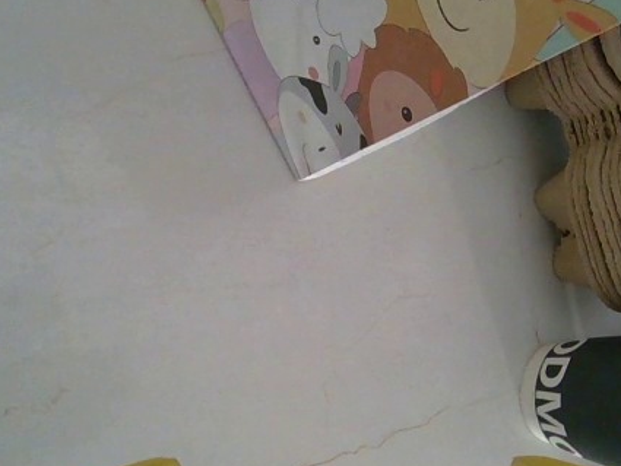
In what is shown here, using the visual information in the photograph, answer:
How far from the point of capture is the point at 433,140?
316mm

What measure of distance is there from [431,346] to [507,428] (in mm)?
73

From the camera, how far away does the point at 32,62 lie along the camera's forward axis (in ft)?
0.746

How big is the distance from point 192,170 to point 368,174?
0.090 meters

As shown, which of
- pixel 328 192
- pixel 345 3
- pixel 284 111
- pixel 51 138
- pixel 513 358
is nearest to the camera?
pixel 345 3

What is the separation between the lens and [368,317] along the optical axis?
28.3 centimetres

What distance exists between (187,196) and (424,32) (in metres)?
0.122

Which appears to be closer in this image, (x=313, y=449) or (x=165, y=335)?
(x=165, y=335)

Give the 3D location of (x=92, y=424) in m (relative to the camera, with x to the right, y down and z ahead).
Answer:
(-0.084, 0.074, 0.220)

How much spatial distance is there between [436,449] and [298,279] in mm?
118

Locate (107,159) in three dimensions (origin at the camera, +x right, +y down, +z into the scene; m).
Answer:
(-0.081, -0.029, 0.235)

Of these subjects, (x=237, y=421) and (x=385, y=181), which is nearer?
(x=237, y=421)

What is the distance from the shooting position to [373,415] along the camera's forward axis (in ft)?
0.909

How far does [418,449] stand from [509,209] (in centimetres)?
14.8

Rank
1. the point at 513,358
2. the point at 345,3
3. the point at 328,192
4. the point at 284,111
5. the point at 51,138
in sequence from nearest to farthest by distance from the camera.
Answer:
the point at 345,3
the point at 51,138
the point at 284,111
the point at 328,192
the point at 513,358

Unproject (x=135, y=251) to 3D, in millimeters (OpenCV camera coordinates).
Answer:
(-71, 8, 236)

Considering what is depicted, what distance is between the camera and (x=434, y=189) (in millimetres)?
312

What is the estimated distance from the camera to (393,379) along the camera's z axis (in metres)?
0.285

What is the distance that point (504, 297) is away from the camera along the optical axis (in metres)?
0.327

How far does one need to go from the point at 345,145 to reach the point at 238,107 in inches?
2.35

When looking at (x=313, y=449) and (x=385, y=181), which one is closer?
(x=313, y=449)

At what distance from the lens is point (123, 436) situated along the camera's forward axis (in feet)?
0.736

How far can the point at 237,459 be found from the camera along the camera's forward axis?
0.243 metres
